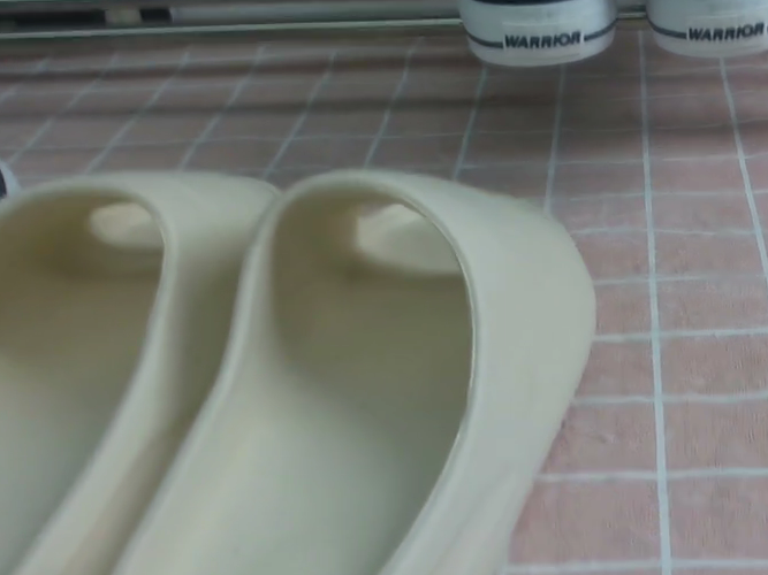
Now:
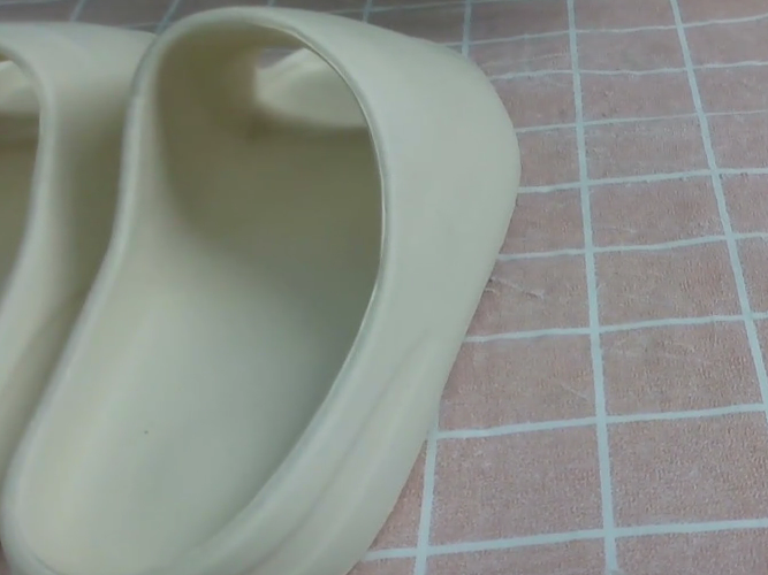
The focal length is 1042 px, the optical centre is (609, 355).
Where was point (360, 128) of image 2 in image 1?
[452, 276]
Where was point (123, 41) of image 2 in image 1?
[242, 192]
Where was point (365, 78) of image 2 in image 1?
[465, 233]
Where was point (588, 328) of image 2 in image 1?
[656, 473]
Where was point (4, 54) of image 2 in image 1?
[134, 200]
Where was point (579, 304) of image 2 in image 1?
[648, 449]
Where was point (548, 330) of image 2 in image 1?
[617, 474]
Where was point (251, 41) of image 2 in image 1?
[360, 199]
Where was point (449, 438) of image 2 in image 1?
[518, 573]
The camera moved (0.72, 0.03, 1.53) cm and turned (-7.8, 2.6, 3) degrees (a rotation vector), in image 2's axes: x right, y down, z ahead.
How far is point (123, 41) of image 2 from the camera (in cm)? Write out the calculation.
In image 1: (242, 192)
Lens distortion: small
With the camera's turn undone = (242, 192) rotated by (7.8, -2.6, -3) degrees = (163, 60)
Disparity in x = 163 - 123 = 40 px
Pixels from centre = 163 - 609 = -446 px
Depth = (focal length × move right - pixels from centre × move ahead) / disparity = (1042 × 0.72 - (-446) × 1.53) / 40 = (750.24 - (-682.38)) / 40 = 1432.62 / 40 = 35.8 cm
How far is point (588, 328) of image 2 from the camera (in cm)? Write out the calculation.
In image 1: (656, 473)
Lens distortion: small
With the camera's turn undone = (656, 473) rotated by (7.8, -2.6, -3) degrees = (611, 329)
Disparity in x = 611 - 588 = 23 px
Pixels from centre = 611 - 609 = 2 px
Depth = (focal length × move right - pixels from centre × move ahead) / disparity = (1042 × 0.72 - 2 × 1.53) / 23 = (750.24 - 3.06) / 23 = 747.18 / 23 = 32.5 cm
